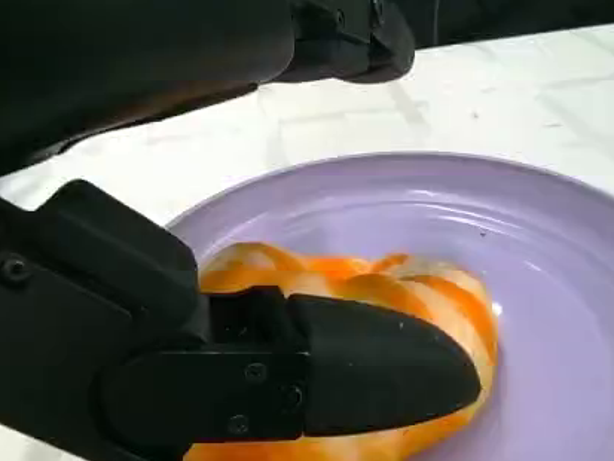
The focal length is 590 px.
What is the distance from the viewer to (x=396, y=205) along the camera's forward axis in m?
0.265

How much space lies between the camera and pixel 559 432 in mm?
168

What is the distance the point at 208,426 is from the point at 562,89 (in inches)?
14.80

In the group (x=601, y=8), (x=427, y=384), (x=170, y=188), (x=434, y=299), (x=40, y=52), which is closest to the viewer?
(x=40, y=52)

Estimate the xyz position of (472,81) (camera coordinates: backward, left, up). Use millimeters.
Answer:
(-430, -121, 110)

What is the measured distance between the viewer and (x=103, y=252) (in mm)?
92

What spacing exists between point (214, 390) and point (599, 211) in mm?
183

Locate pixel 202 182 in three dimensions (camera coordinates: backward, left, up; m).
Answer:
(-0.337, 0.060, 0.028)

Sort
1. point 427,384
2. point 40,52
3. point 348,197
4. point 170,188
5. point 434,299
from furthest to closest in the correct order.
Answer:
1. point 170,188
2. point 348,197
3. point 434,299
4. point 427,384
5. point 40,52

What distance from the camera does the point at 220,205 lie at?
253 mm

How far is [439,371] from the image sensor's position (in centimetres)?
11.7

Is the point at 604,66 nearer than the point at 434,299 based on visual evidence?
No

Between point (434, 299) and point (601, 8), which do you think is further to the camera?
point (601, 8)

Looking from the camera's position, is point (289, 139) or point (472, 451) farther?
point (289, 139)

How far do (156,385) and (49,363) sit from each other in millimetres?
17

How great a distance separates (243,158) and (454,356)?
258 millimetres

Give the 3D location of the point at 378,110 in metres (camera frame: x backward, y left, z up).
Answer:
(-0.400, -0.049, 0.082)

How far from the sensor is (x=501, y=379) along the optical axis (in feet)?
0.618

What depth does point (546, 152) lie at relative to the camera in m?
0.323

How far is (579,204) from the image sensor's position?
23.2 cm

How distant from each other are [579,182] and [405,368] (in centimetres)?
15.9

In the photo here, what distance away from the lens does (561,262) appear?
226 mm

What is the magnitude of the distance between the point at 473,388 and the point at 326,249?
131 mm
